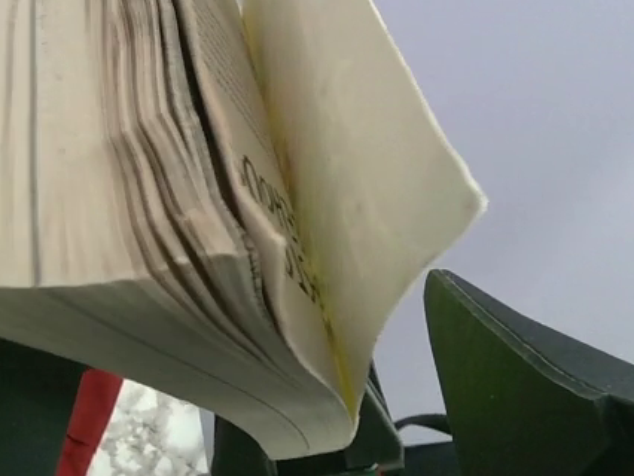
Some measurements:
Question: Depth estimate for the spot at pixel x=155, y=470, please. (in mm) Digits only.
Answer: 604

Question: Depth estimate for the spot at pixel x=432, y=14, please. (in mm) Digits only.
Answer: 825

Question: Depth estimate for the spot at pixel x=471, y=252, please. (in mm) Digits only.
Answer: 766

